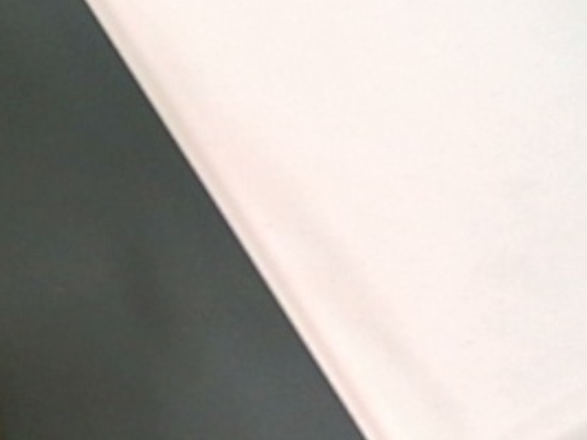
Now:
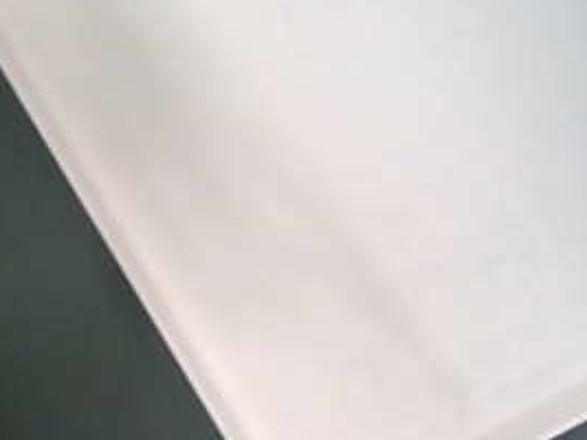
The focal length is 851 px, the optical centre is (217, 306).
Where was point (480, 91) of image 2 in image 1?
out of view
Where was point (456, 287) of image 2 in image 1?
out of view
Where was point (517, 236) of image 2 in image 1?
out of view
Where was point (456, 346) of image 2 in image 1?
out of view
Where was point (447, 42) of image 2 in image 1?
[575, 5]
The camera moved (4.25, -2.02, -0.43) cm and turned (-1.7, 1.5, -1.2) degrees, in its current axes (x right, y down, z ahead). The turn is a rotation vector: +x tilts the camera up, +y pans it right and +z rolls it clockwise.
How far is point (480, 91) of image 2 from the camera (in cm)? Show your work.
In image 1: out of view, so can't triangulate
Estimated depth ≈ 33.0 cm
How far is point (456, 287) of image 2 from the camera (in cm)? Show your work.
In image 1: out of view, so can't triangulate
Estimated depth ≈ 34.1 cm
